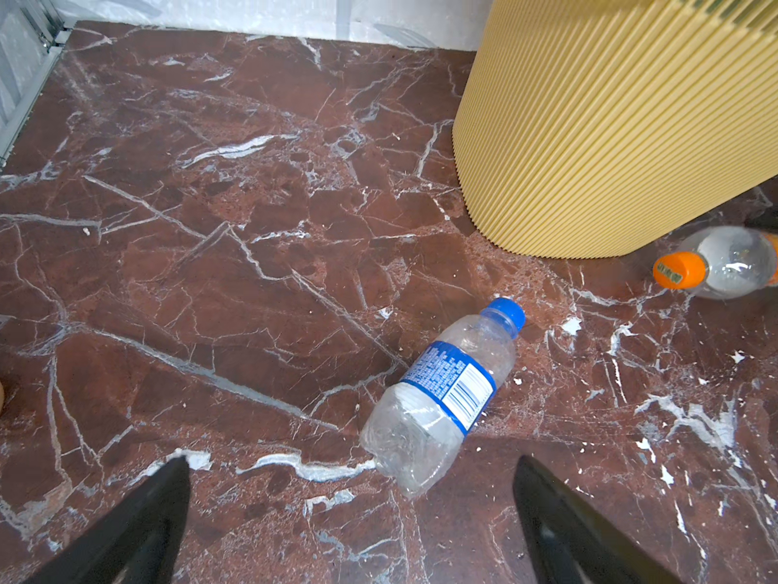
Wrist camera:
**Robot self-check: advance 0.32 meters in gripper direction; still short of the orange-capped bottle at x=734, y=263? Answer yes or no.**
no

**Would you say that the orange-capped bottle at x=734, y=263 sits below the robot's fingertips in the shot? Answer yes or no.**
no

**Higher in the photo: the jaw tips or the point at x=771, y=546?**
the jaw tips

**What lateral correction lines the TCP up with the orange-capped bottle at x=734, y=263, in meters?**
right: 0.338 meters

